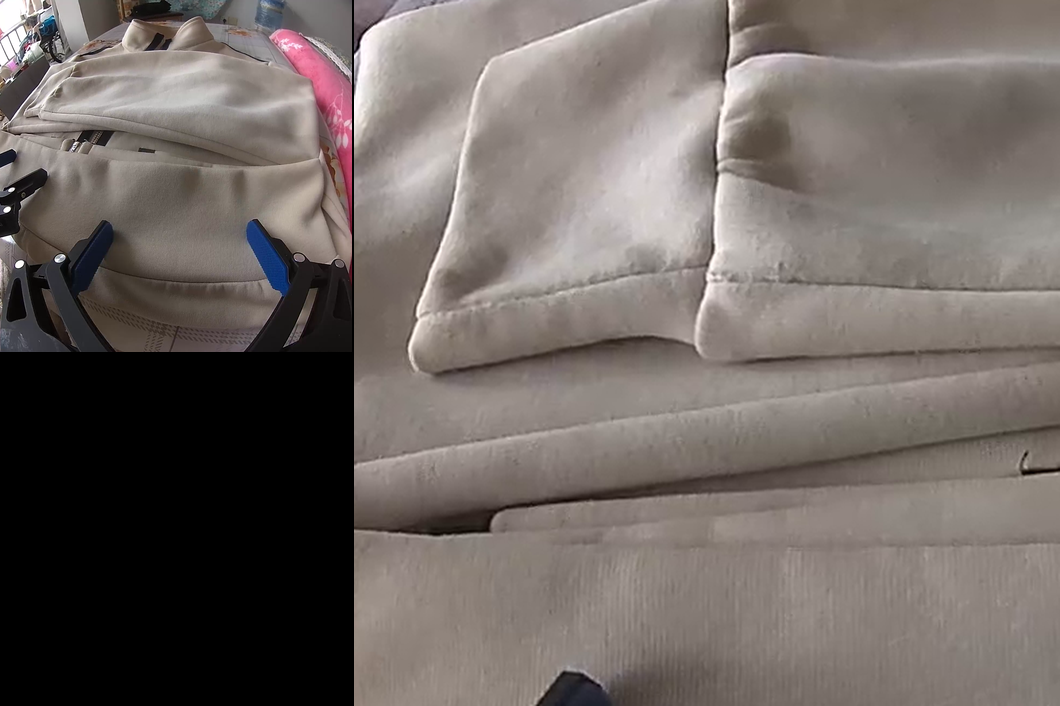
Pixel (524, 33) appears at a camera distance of 9.6 inches.
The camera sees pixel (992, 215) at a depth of 6.0 inches.
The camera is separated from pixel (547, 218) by 7.0 inches.
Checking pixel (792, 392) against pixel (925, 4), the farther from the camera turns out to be pixel (925, 4).
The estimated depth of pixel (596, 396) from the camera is 5.9 inches.
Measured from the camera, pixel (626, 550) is 5.0 inches away.
